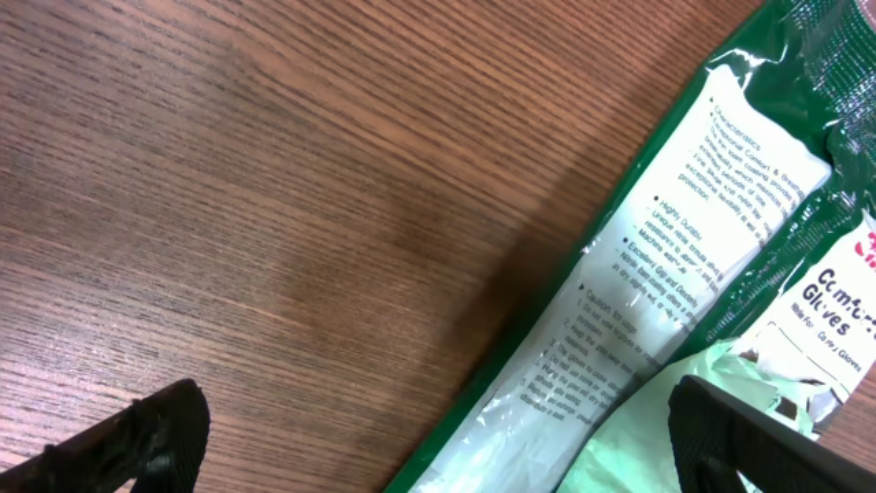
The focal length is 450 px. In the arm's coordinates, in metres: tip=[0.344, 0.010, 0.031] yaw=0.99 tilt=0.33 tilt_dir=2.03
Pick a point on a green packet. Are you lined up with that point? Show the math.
Green packet: at (728, 175)
Spot straight below the gripper: (413, 333)
Offset right in the image ≈ 0.101 m
Offset up in the image ≈ 0.050 m
Image right, in the arm's axes = (cos(yaw), sin(yaw)) = (cos(0.99), sin(0.99)) = (0.549, 0.836)
Image up, in the arm's axes = (-sin(yaw), cos(yaw)) = (-0.836, 0.549)
Move = offset right · image right + offset up · image up = 0.101 · (0.549, 0.836) + 0.050 · (-0.836, 0.549) = (0.014, 0.112) m
New position = tip + move = (0.344, 0.010) + (0.014, 0.112) = (0.358, 0.122) m
Length of the move = √(0.014² + 0.112²) = 0.113 m
Lined up (within 0.02 m)? 0.113 ≥ 0.02, so no
